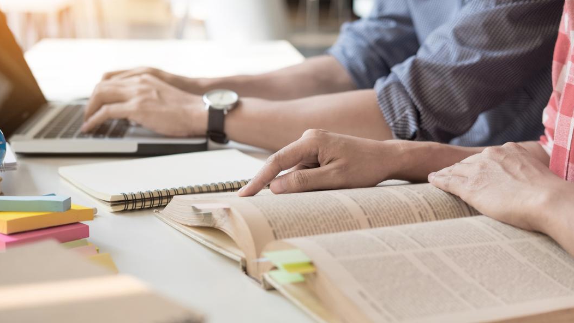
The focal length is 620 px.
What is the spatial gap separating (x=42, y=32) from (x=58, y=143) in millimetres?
3404

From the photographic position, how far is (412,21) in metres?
1.36

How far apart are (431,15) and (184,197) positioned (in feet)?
2.67

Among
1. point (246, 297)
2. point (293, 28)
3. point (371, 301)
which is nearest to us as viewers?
point (371, 301)

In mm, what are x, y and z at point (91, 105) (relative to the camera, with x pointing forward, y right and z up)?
(1038, -324, 93)

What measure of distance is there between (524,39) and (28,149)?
0.78 m

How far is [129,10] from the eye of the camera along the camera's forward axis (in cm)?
668

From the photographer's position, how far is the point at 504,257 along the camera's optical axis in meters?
0.50

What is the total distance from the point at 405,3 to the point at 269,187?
794 mm

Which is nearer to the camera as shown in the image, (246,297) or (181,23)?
(246,297)

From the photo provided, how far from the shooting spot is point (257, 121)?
0.98 m

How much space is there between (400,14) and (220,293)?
1.00m

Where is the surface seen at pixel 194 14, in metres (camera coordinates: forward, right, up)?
(3.29, -0.49, 0.78)

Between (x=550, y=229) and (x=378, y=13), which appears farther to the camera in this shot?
(x=378, y=13)

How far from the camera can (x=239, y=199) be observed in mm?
582

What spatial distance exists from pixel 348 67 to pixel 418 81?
1.28 feet

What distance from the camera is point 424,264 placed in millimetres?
472

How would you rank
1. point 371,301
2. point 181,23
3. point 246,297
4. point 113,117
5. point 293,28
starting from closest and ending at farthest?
point 371,301 → point 246,297 → point 113,117 → point 181,23 → point 293,28

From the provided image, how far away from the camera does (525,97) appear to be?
1075mm

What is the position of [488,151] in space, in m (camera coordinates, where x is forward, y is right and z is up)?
(0.69, 0.22, 0.01)

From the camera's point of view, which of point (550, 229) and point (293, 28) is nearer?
point (550, 229)

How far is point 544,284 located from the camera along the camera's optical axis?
1.54ft

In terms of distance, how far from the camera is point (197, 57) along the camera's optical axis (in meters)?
1.73
